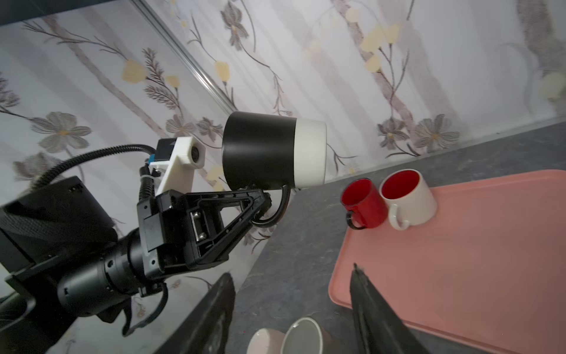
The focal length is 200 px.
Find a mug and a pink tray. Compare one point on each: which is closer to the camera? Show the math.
Mug: at (413, 199), depth ≈ 38.2 cm
Pink tray: at (468, 274), depth ≈ 30.3 cm
Depths: 30.3 < 38.2
Closer to the camera: pink tray
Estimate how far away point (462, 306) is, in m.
0.283
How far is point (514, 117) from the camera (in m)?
0.439
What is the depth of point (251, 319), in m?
0.550
